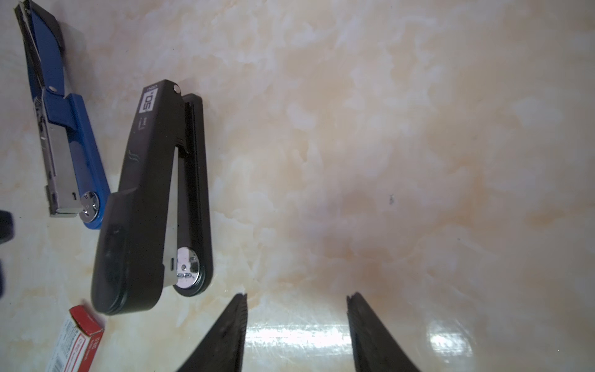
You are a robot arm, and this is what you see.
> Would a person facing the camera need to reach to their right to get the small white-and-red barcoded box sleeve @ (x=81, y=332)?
yes
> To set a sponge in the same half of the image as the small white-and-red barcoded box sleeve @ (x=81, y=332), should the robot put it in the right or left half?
left
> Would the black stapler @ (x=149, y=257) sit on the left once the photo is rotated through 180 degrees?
no
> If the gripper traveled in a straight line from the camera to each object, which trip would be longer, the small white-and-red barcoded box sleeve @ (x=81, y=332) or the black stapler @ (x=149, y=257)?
the small white-and-red barcoded box sleeve
